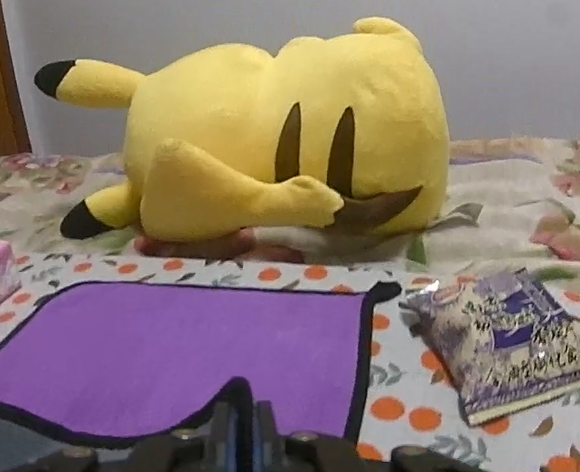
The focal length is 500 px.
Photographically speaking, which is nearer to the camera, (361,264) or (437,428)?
(437,428)

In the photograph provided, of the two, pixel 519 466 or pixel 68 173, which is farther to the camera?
pixel 68 173

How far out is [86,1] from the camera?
160.0cm

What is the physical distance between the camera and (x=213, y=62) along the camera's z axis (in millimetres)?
555

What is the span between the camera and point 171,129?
52.6 centimetres

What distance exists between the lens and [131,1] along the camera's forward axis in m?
1.569

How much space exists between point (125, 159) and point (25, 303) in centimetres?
22.4

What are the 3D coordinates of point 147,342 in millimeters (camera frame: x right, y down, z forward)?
(-108, 79, 359)

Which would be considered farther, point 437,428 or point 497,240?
point 497,240

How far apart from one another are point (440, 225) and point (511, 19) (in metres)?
1.135

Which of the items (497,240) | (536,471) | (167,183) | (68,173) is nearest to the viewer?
(536,471)

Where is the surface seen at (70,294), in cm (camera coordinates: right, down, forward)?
(-20.8, 5.2, 43.6)

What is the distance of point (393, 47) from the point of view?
1.666 ft

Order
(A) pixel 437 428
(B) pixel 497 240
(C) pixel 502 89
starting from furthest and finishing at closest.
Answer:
(C) pixel 502 89 → (B) pixel 497 240 → (A) pixel 437 428

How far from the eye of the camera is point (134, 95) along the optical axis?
1.892 ft

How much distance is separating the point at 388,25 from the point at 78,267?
1.489ft

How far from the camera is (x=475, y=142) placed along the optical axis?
797mm

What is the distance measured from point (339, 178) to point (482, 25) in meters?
1.183

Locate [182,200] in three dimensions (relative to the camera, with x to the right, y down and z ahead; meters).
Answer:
(-0.107, -0.036, 0.486)

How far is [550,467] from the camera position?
8.95 inches

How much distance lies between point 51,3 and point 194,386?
1868mm

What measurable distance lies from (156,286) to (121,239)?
17.9 cm

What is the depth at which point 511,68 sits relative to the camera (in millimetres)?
1391
